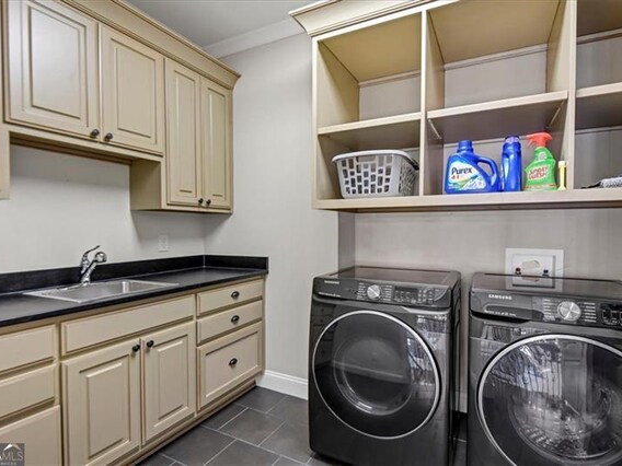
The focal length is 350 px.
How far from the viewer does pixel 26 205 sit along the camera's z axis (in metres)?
1.72

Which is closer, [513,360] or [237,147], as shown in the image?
[513,360]

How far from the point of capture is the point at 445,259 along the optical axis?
209cm

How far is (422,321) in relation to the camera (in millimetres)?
1486

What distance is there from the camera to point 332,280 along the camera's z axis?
1.70 metres

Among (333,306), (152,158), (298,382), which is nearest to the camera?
(333,306)

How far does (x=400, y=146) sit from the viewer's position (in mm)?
2163

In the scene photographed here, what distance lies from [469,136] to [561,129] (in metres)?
0.45

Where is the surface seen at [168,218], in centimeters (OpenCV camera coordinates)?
(-103, -11, 251)

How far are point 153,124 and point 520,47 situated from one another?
2048 millimetres

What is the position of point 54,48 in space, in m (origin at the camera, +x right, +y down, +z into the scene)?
(-1.14, -0.82, 1.55)

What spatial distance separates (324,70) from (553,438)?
6.32ft

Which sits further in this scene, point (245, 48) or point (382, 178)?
point (245, 48)

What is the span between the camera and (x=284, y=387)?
2474mm

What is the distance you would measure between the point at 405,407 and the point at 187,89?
7.15 ft

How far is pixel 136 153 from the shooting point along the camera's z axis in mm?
1940

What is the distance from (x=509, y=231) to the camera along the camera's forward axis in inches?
76.1

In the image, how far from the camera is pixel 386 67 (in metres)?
2.10

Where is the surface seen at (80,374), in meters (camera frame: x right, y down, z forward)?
(-0.94, 0.58, 1.42)

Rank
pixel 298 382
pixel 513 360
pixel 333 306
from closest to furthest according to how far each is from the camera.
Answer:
pixel 513 360
pixel 333 306
pixel 298 382

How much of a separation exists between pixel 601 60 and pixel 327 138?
4.49 feet

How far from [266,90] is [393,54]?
967 mm

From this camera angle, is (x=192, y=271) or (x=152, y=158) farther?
(x=192, y=271)
